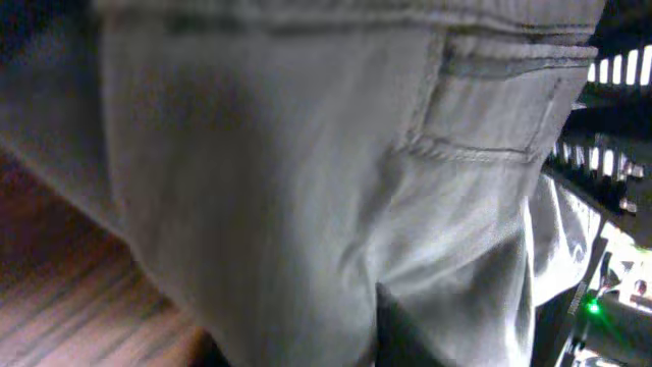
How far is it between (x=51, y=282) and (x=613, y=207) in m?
0.189

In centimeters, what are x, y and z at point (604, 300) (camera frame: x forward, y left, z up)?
(34.5, -29.2, -12.2)

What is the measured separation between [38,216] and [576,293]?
1.466 ft

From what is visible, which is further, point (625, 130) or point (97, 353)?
point (625, 130)

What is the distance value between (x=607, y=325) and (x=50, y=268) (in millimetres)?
456

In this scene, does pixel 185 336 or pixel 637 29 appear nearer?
pixel 185 336

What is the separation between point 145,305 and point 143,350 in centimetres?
1.3

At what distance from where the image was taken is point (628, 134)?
10.9cm

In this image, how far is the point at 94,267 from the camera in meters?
0.077

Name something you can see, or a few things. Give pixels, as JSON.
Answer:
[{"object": "cloth", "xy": [307, 184]}]

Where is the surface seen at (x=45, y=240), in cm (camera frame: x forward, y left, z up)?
(7.0, 6.0, -1.2)

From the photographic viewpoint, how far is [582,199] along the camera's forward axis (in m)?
0.144

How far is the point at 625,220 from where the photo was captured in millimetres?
132

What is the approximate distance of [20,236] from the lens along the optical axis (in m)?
0.067

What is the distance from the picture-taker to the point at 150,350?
0.290 ft

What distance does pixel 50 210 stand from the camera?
7.0 centimetres

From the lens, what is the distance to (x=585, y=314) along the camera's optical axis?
13.49 inches
